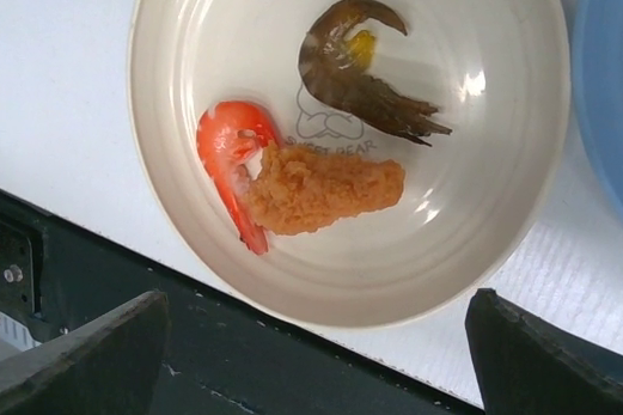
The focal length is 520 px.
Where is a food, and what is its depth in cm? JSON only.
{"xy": [334, 61], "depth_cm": 22.0}
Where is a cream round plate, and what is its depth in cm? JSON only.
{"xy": [231, 0], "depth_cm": 23.8}
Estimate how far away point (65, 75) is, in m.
0.31
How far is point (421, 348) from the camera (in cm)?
25.6
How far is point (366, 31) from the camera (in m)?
0.21
